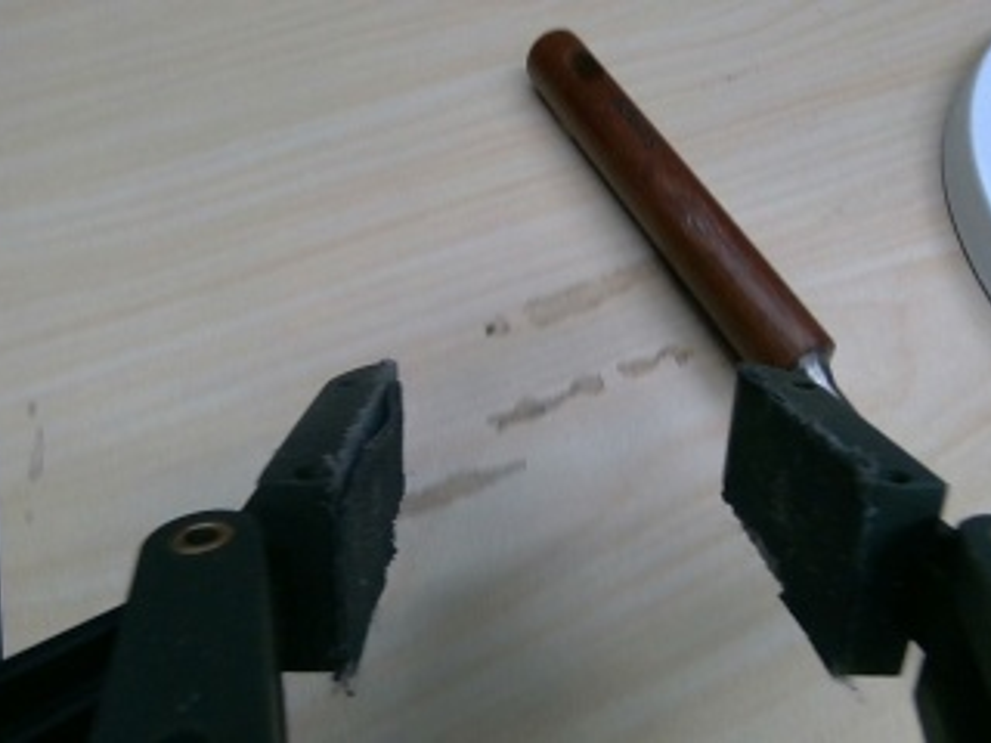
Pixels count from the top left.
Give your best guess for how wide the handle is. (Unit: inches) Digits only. 0.7
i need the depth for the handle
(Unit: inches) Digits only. 6.6
